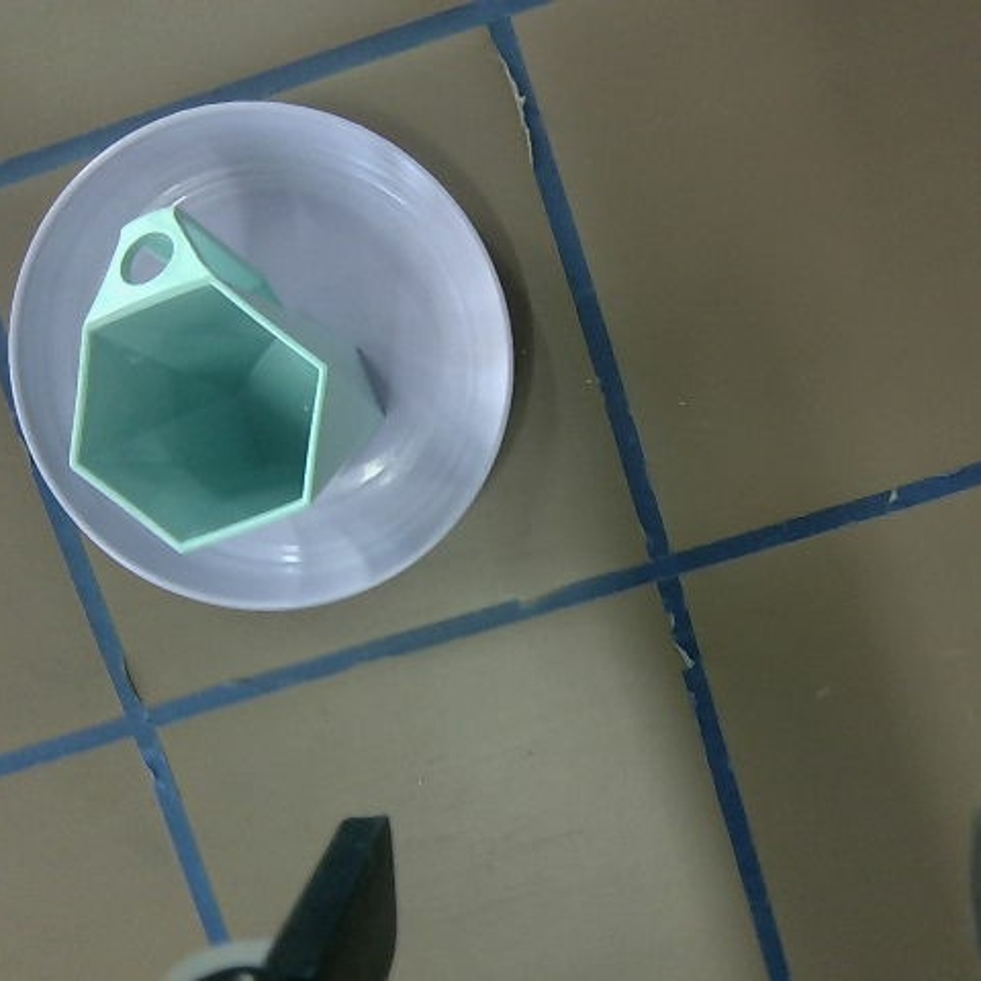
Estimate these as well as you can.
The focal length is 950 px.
Q: Which way must you shift to be aligned with the cup: left or right?
A: left
Q: Going 20 inches along the direction the fingers point: short of the cup still?
A: No
Q: Alignment to the plate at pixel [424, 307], two components please: lateral and vertical. (Unit: inches)
A: 3 left / 4 up
Q: How far into the scene is the plate, counting from the camera in inches? Just the number.
A: 16
